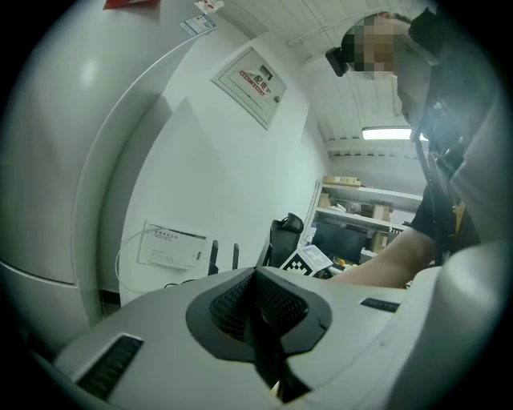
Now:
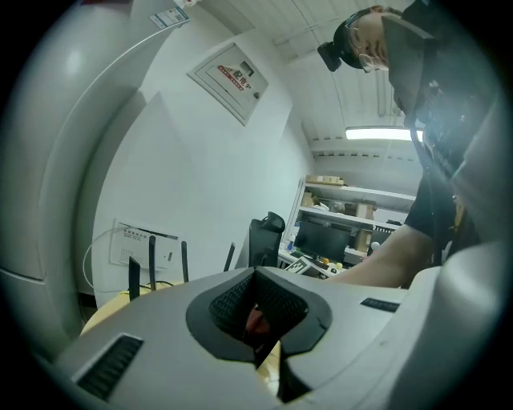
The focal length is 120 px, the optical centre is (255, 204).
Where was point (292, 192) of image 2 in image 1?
[309, 193]
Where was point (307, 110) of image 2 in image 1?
[323, 111]
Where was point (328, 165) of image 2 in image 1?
[344, 165]
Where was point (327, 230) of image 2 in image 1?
[343, 231]
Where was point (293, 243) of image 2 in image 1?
[310, 244]
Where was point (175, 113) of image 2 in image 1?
[203, 119]
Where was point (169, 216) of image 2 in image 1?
[199, 217]
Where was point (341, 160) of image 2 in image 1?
[357, 160]
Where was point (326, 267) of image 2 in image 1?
[342, 268]
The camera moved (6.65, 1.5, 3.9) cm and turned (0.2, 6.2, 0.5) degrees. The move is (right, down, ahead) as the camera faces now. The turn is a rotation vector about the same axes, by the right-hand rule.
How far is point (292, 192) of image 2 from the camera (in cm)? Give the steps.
In image 1: (309, 193)
Lens distortion: small
Corrected for the turn = (309, 193) rotated by (-0.2, -6.2, -0.5) degrees = (294, 193)
Disparity in x = 294 - 292 = 2 px, too small to triangulate
Depth by eye ≈ 185.5 cm
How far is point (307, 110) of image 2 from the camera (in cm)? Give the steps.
In image 1: (323, 111)
Lens distortion: too large to triangulate
Depth by eye ≈ 159.5 cm
